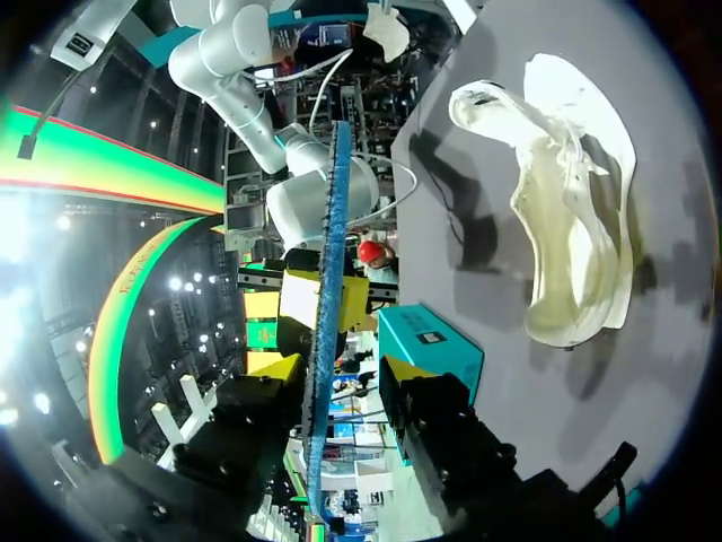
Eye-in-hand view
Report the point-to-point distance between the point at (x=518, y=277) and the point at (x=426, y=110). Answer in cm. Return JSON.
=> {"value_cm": 49.4}
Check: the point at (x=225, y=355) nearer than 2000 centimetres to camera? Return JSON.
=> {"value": true}
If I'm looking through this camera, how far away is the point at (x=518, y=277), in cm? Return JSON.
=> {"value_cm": 29.2}
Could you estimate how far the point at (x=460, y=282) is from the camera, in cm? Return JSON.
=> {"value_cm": 47.7}
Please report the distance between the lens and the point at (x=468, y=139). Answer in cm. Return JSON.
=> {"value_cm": 36.9}
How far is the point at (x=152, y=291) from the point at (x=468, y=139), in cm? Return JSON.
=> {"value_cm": 563.1}
